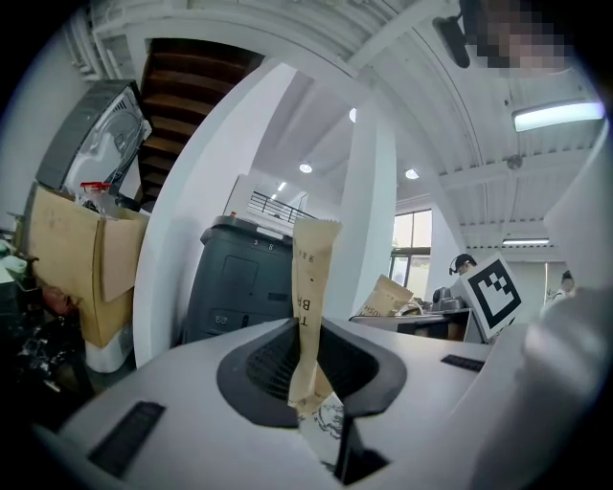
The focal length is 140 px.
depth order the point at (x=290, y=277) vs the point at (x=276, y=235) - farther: the point at (x=290, y=277)
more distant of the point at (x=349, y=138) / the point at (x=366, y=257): the point at (x=349, y=138)
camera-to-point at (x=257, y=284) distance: 0.670 m
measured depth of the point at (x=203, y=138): 0.477 m
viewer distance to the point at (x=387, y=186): 0.688 m
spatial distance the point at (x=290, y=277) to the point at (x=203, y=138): 0.815 m
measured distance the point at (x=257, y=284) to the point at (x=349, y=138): 5.380 m
